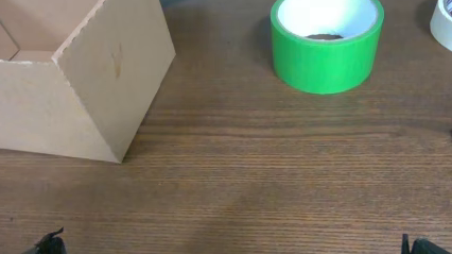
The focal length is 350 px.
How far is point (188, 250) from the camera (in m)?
0.22
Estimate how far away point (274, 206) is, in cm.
23.1
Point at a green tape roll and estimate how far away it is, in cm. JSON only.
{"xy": [328, 10], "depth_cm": 31.8}
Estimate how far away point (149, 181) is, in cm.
25.6
